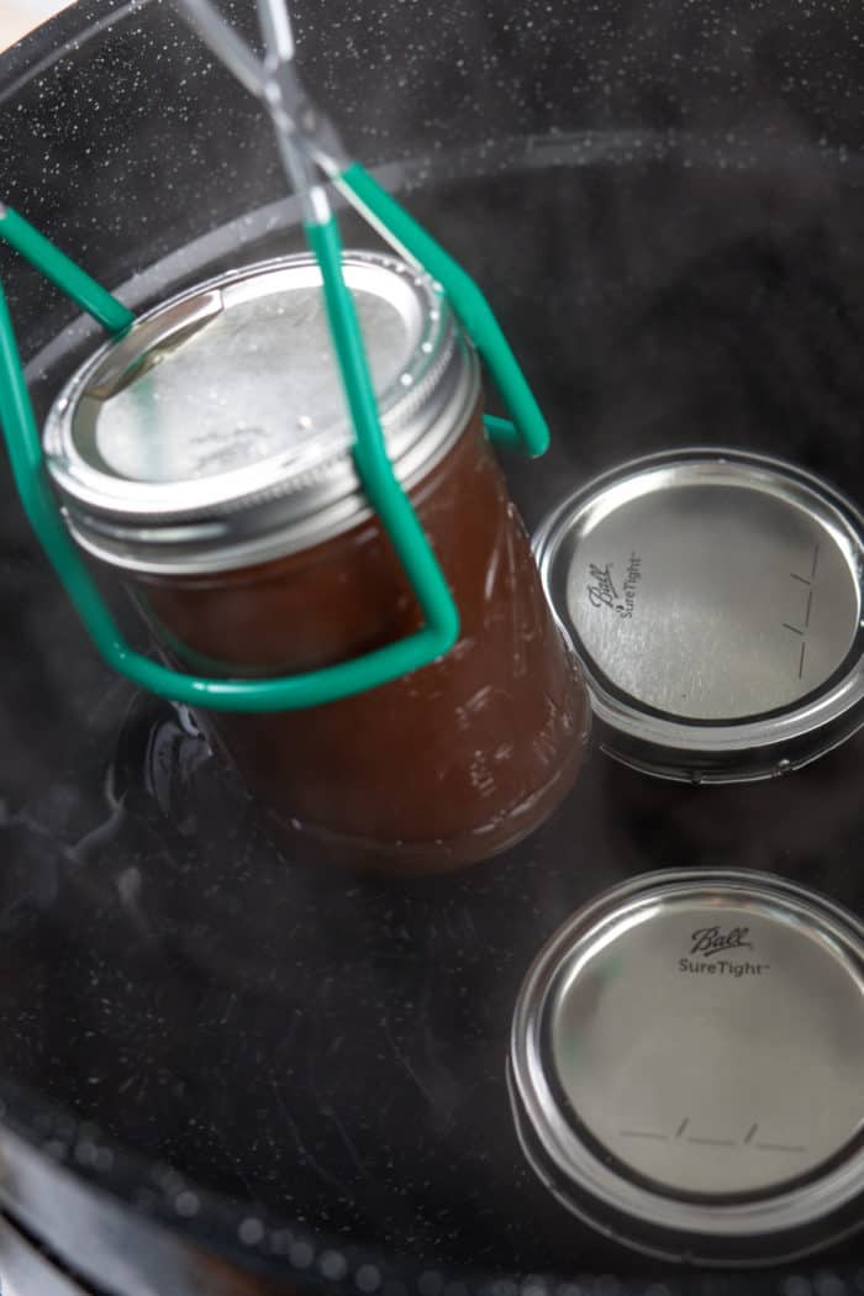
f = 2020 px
Checking the silver metal lid near (251, 416) against the jar base, the farther from the camera turns out to be the jar base.
A gripper closing on the glass jar near (320, 564) needs an opening of about 81 millimetres.
Taking its longest dimension, the jar base measures about 65 millimetres.
The span of the silver metal lid near (251, 416) along its longest direction is 88 millimetres.
The camera sees the glass jar near (320, 564) at a depth of 410 millimetres.
The real-world distance between the silver metal lid near (251, 416) and the jar base near (436, 849) is approximately 129 millimetres.
